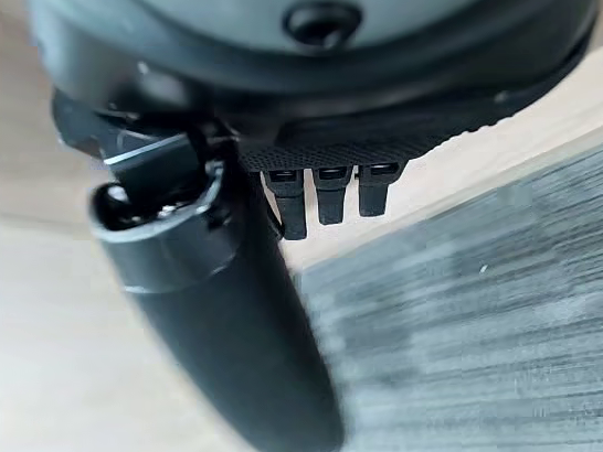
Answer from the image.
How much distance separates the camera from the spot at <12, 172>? 41.3cm.
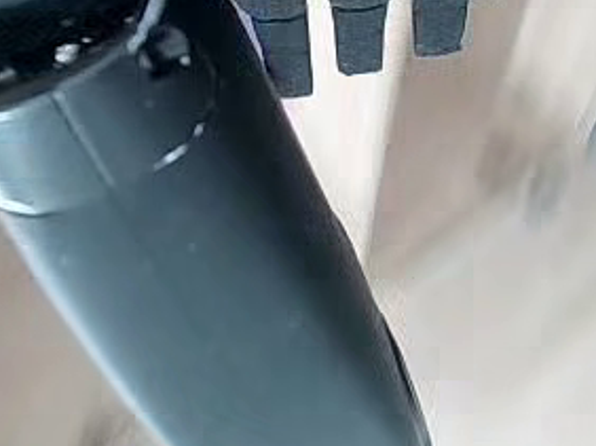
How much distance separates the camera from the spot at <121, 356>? 6.8cm.
